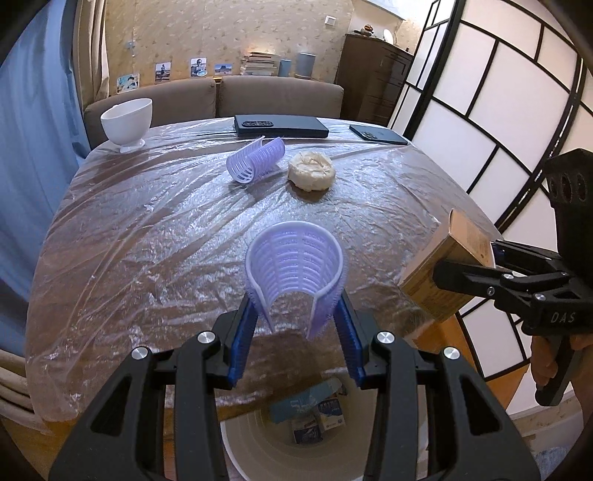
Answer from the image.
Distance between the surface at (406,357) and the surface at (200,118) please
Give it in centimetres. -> 158.2cm
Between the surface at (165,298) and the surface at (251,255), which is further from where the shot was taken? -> The surface at (165,298)
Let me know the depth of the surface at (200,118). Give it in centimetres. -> 123.5cm
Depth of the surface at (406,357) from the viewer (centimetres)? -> 6.4cm
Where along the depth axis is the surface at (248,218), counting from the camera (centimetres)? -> 20.9cm
